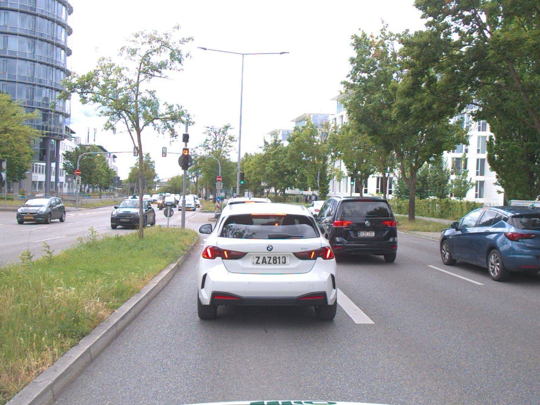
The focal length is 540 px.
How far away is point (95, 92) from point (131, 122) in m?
1.71

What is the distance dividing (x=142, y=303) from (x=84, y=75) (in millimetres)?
10494

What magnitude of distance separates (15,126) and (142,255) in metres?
43.1

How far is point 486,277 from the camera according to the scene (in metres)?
11.3

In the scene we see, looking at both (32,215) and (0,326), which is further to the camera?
(32,215)

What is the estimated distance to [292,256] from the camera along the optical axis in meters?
6.59

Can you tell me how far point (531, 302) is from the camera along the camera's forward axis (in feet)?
27.9

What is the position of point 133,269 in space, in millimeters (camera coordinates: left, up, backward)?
(2544, -1184, -10157)

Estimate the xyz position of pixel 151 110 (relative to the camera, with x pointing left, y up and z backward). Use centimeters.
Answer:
(312, 232, -1433)

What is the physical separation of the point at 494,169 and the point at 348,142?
1025 centimetres

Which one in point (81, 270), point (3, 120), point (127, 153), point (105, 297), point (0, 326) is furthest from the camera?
point (127, 153)

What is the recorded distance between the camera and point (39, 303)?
6.04m

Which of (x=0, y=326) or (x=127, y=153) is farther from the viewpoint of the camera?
(x=127, y=153)

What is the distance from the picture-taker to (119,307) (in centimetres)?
706

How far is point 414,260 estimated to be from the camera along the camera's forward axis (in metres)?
14.4

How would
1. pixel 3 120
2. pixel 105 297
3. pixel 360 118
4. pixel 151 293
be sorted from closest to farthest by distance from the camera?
pixel 105 297, pixel 151 293, pixel 360 118, pixel 3 120

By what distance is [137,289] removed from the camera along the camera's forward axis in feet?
26.7

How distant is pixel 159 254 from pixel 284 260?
6241 mm

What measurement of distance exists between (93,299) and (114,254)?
5744 mm

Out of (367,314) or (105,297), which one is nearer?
(105,297)

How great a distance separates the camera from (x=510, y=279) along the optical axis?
34.7 ft

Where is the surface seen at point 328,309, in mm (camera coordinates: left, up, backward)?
(-742, -1289, -6905)

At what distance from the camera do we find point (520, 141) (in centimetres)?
3111
